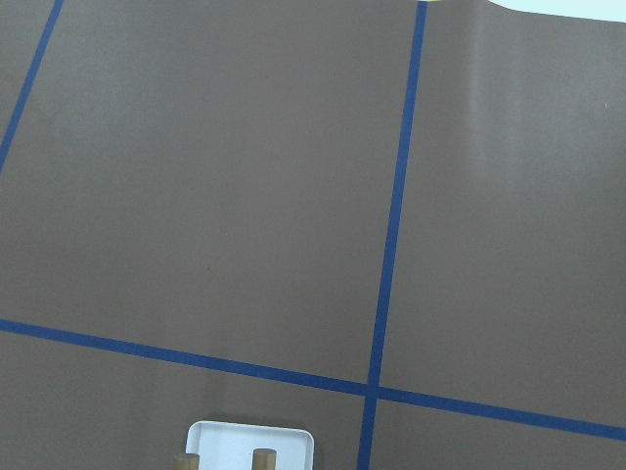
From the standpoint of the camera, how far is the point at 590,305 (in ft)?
1.294

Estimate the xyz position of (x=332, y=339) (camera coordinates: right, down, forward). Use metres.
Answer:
(0.016, 0.089, 0.399)

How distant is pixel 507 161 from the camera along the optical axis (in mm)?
430

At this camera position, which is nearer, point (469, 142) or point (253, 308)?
point (253, 308)

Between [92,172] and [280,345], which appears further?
[92,172]

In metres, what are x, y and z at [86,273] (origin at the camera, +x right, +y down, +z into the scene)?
(-0.212, 0.034, 0.425)

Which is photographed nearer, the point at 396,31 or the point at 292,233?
the point at 292,233

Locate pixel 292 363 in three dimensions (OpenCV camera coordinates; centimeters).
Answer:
(-1.8, 11.0, 39.6)

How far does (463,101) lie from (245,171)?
0.223m

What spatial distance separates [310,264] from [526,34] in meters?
0.321

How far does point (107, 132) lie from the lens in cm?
45.9

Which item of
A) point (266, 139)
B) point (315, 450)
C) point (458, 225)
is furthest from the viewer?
point (266, 139)

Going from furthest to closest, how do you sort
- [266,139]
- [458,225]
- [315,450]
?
[266,139]
[458,225]
[315,450]

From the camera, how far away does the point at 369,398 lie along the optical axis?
1.266ft

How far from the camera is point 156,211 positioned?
0.436 meters

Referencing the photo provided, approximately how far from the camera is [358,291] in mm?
408

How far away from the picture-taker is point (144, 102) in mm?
465

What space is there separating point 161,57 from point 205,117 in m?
0.087

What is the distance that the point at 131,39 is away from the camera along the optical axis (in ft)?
1.585

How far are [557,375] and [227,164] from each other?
0.349 m

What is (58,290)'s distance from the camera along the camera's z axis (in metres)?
0.422

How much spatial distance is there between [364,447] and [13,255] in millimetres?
369

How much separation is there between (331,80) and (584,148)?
0.251 metres
